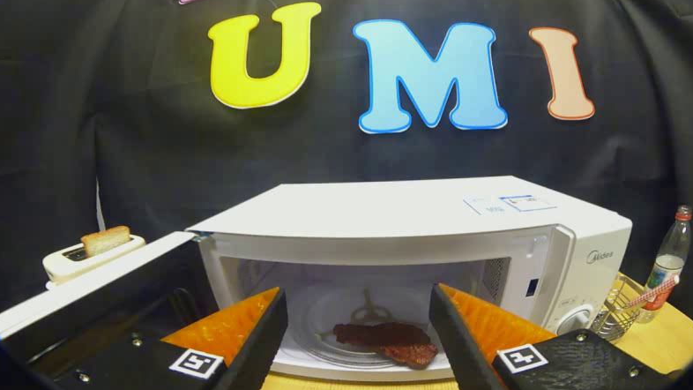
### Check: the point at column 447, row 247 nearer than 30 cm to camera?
yep

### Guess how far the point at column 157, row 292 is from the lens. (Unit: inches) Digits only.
7.1

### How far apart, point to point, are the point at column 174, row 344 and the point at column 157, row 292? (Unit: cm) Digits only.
13.7

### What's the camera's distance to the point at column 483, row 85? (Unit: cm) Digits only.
56.4

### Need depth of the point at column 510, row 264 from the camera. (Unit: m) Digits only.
0.192

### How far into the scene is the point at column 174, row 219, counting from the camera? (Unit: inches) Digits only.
26.7

